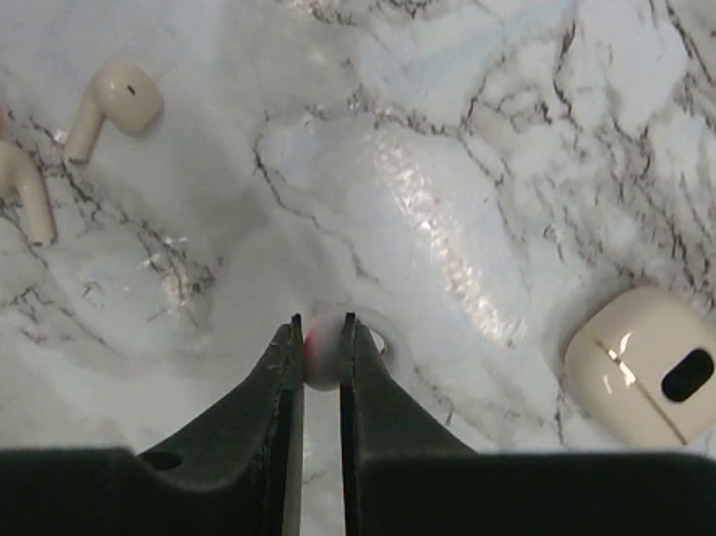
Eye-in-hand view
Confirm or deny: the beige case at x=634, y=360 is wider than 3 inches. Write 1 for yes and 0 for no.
0
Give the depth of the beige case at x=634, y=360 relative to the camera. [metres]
Roughly 0.19 metres
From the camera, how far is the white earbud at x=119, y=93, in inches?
Roughly 6 inches
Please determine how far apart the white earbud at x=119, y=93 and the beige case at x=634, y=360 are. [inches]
Roughly 6 inches
